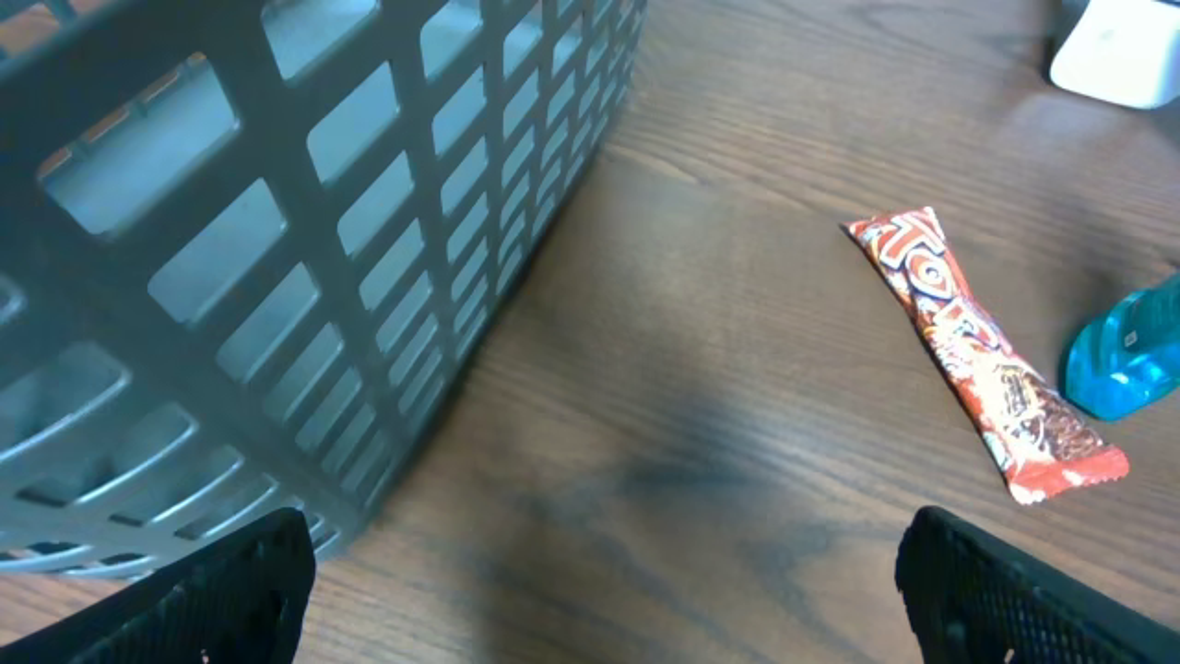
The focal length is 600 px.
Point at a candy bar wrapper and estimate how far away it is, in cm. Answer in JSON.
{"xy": [1051, 454], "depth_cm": 27.2}
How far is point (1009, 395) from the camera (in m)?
0.28
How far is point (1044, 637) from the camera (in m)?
0.06
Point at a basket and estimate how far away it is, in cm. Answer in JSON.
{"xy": [292, 165], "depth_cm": 11.4}
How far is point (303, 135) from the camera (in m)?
0.11
